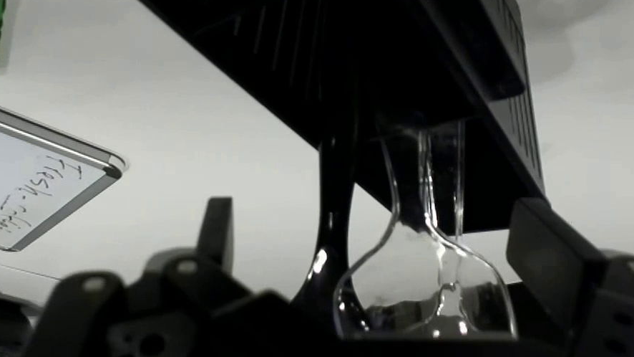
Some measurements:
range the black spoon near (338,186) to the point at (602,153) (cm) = 29.5
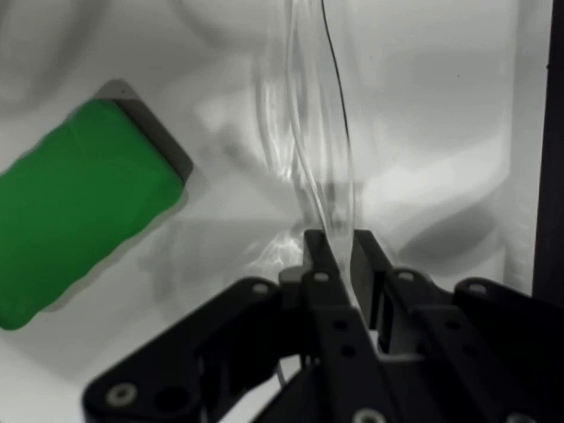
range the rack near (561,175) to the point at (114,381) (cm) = 23.4
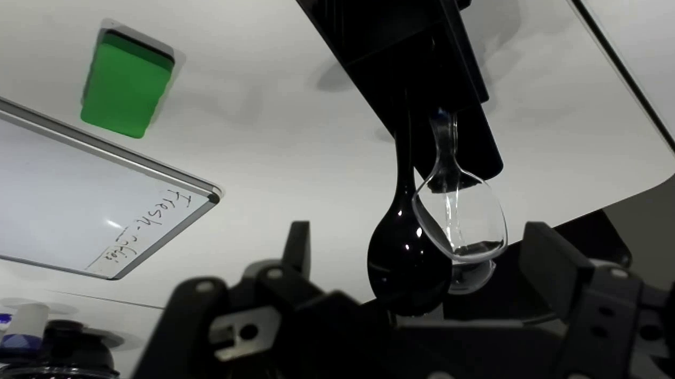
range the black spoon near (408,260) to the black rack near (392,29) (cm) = 13.8
